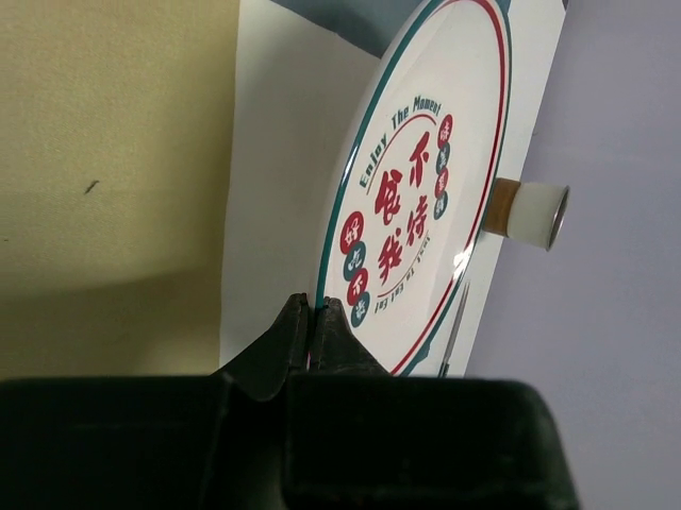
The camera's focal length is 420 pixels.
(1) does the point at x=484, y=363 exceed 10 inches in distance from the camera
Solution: yep
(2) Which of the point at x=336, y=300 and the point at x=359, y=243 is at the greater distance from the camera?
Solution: the point at x=359, y=243
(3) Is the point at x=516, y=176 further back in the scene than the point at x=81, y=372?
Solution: yep
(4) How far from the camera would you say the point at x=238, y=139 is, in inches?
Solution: 6.9 inches
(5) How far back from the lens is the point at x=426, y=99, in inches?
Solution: 7.4 inches
